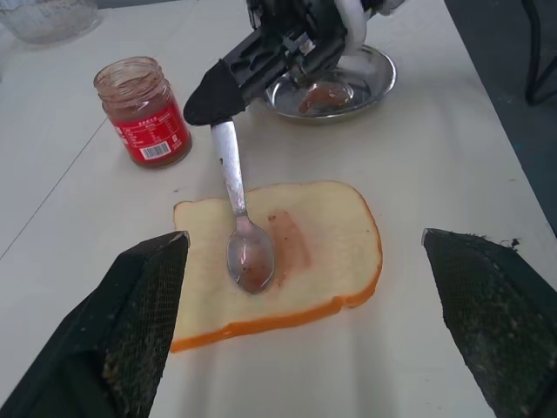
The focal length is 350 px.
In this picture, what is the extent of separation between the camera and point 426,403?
0.517ft

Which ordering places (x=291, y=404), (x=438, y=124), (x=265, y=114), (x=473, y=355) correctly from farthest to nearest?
(x=265, y=114), (x=438, y=124), (x=291, y=404), (x=473, y=355)

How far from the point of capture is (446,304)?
89mm

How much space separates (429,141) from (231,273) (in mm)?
192

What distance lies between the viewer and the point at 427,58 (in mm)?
365

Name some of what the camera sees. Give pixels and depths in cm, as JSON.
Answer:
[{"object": "round steel dish", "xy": [335, 82], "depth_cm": 35.2}, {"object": "spoon", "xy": [233, 175], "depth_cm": 21.1}]

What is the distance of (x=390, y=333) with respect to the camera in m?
0.181

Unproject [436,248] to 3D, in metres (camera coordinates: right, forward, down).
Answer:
(0.044, 0.096, 0.011)

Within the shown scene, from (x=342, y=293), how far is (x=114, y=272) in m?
0.143

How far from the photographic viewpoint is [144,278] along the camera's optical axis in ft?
0.231

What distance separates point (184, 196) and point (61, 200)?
116 millimetres

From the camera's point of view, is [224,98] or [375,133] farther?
[375,133]

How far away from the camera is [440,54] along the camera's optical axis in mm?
367

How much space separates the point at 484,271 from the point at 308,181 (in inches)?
7.79

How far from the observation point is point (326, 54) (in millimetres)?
188

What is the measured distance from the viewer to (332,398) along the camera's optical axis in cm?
16.5

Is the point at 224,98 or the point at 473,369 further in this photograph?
the point at 224,98

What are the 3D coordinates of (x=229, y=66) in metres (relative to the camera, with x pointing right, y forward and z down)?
(-0.028, 0.196, -0.083)
